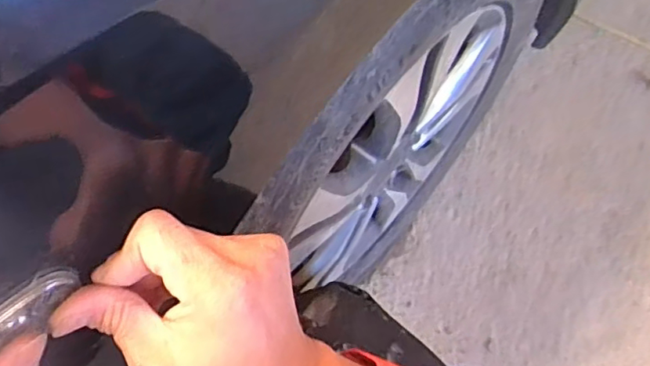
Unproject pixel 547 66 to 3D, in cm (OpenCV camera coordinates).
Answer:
(44.0, -23.1, 122.3)

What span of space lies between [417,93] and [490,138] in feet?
1.892

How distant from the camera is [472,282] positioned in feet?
3.371

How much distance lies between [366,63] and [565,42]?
0.928 metres

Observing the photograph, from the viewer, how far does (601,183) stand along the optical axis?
113.0cm

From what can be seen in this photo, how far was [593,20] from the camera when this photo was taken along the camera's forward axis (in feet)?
4.436

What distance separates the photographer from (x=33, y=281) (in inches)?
9.97

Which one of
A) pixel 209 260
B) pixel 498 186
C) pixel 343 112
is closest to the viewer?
pixel 209 260

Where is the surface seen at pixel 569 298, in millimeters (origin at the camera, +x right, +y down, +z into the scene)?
(407, 196, 1012)

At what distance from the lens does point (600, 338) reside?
3.307ft

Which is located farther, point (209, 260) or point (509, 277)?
point (509, 277)

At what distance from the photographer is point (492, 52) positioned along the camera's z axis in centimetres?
77.8

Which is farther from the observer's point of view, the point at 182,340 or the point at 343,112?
the point at 343,112

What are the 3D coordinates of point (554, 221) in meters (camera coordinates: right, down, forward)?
(0.410, 0.071, 1.095)

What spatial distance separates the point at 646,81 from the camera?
126.1 cm

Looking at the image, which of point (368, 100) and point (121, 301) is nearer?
point (121, 301)

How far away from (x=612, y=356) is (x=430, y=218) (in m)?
0.366

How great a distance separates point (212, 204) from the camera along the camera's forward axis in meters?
0.335

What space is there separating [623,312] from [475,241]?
0.851 ft

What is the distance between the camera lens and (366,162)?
2.206ft

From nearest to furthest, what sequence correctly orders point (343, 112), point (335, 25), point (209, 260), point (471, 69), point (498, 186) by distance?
point (209, 260), point (343, 112), point (471, 69), point (335, 25), point (498, 186)

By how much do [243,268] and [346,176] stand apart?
38.3cm

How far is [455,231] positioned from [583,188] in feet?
0.858
